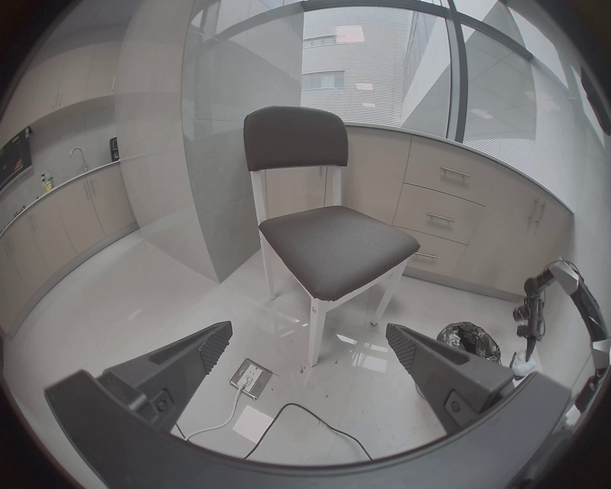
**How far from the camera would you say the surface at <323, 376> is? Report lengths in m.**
From where the picture was taken, the surface at <323, 376> is about 0.495 meters away.

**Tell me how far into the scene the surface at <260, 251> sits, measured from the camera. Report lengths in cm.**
The surface at <260, 251> appears at a camera distance of 113.3 centimeters.

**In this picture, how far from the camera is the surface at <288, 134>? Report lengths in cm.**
Along the camera's viewing axis, the surface at <288, 134> is 44.7 centimeters out.

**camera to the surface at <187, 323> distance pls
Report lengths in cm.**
The surface at <187, 323> lies at roughly 61.3 centimeters from the camera.

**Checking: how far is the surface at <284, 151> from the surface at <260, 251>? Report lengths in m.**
A string stretched from the surface at <284, 151> to the surface at <260, 251> would measure 0.791 meters.

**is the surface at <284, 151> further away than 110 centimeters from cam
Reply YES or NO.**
NO

